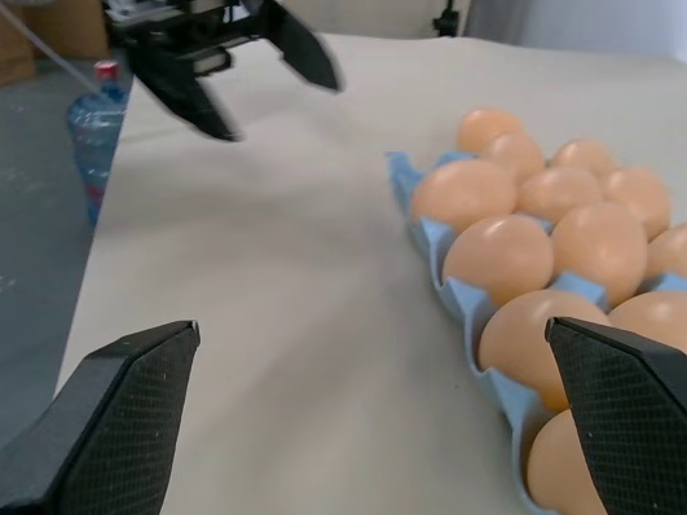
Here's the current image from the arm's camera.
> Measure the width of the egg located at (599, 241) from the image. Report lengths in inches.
1.6 in or so.
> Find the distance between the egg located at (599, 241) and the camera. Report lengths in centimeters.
It's 22.1 cm away.
